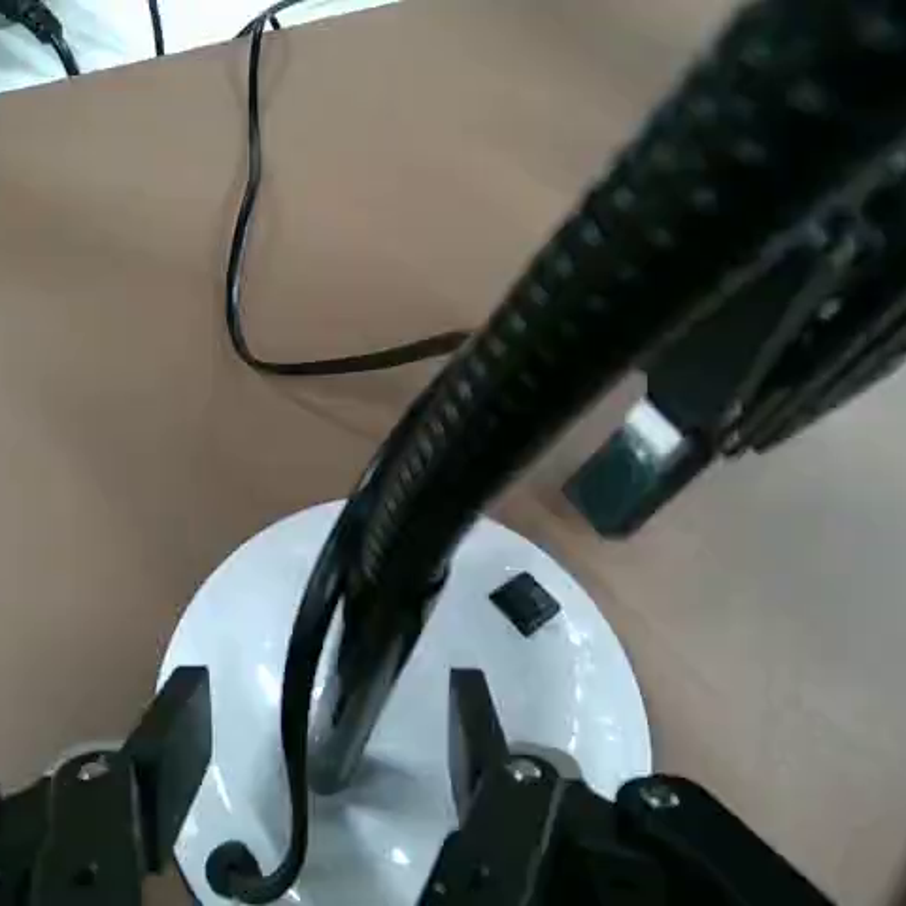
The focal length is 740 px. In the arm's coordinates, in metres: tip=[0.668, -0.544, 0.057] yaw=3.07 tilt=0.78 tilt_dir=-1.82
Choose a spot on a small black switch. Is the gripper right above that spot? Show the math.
Small black switch: at (527, 606)
Going straight down, the gripper lands at: (308, 767)
Error right in the image ≈ 0.061 m
Error up in the image ≈ 0.044 m
Image right, in the arm's axes = (cos(yaw), sin(yaw)) = (cos(3.07), sin(3.07)) = (-0.997, 0.072)
Image up, in the arm's axes = (-sin(yaw), cos(yaw)) = (-0.072, -0.997)
Move = error right · image right + error up · image up = 0.061 · (-0.997, 0.072) + 0.044 · (-0.072, -0.997) = (-0.064, -0.039) m
Goal = tip + move = (0.668, -0.544) + (-0.064, -0.039) = (0.604, -0.583) m
Length of the move = √((-0.064)² + (-0.039)²) = 0.075 m
Lined up (within 0.02 m)? 0.075 ≥ 0.02, so no
